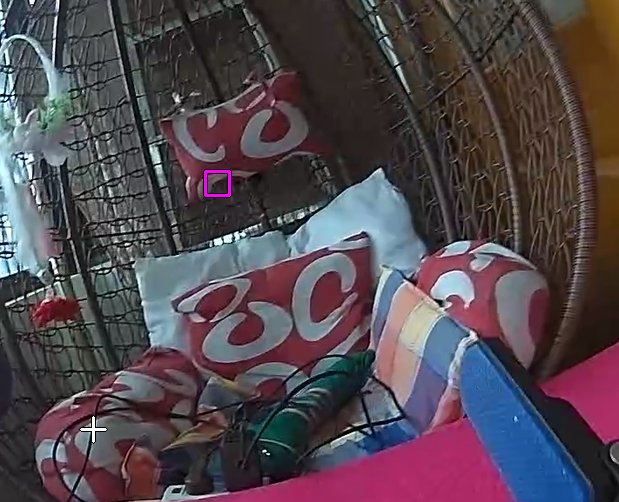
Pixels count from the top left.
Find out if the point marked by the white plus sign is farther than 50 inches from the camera Nope.
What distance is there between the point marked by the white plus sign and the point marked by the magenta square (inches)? Approximately 24.3 inches.
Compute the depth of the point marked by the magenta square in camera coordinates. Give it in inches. Approximately 43.0 inches.
